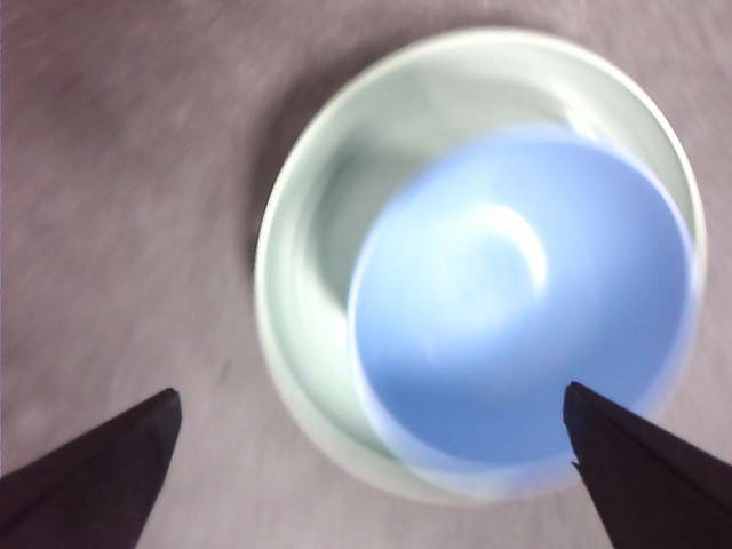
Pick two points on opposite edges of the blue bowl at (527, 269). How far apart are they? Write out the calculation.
True size ~ 13.4 cm
Edge pixels: (373, 424), (661, 187)
Size in pixels = sqrt((661 - 373)**2 + (424 - 187)**2) = 373 px
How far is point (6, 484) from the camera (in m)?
0.08
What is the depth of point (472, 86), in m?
0.22
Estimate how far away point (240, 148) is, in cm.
21.7
